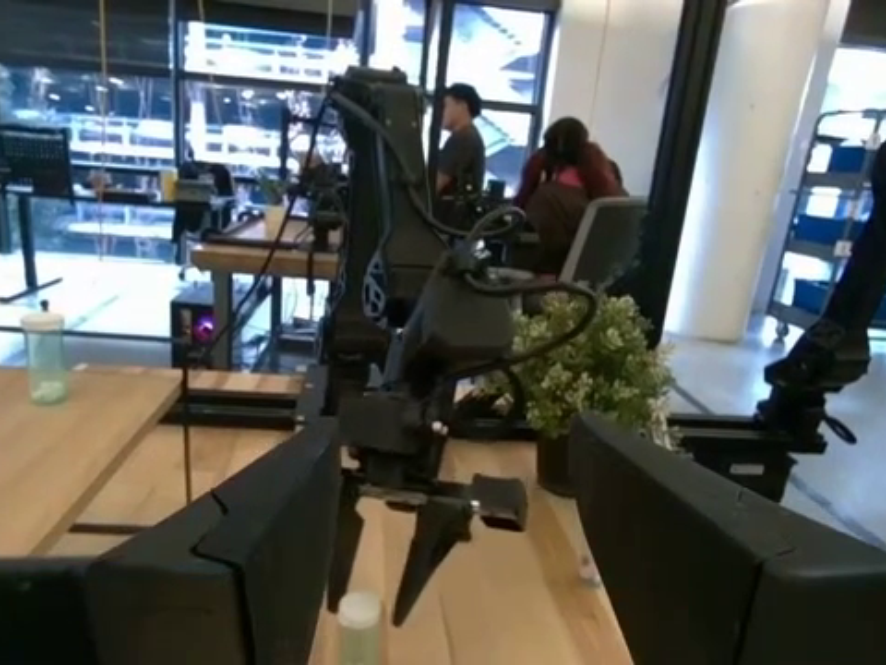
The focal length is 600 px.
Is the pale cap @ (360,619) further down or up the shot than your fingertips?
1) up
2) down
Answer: 2)
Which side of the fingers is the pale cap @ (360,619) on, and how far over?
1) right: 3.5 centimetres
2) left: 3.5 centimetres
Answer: 2)
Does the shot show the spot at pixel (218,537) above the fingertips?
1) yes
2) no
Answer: 2)
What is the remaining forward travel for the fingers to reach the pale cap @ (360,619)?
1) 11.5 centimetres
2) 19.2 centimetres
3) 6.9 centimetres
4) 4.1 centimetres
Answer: 2)
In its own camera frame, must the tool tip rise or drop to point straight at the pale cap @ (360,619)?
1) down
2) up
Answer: 1)
